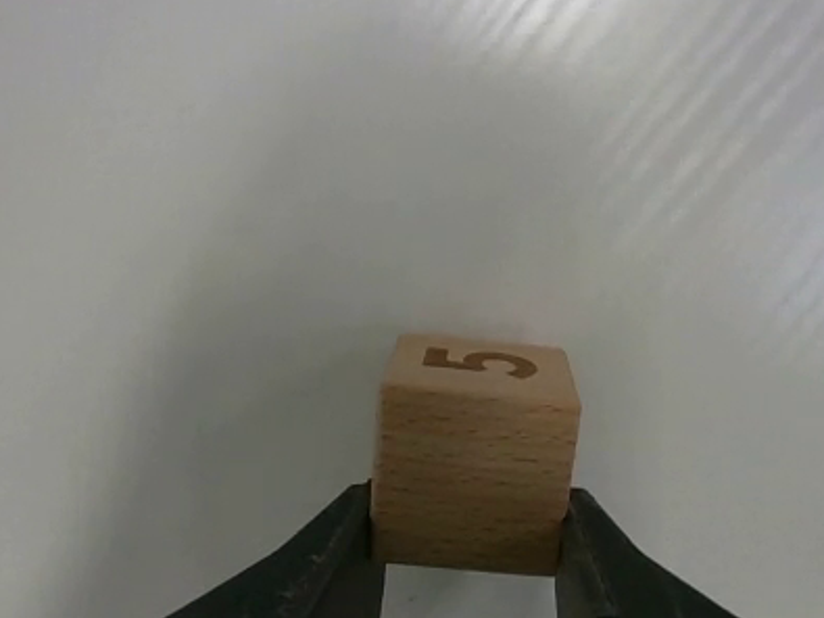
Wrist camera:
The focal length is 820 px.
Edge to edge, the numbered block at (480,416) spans 29 mm.
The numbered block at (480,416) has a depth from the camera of 120 mm.
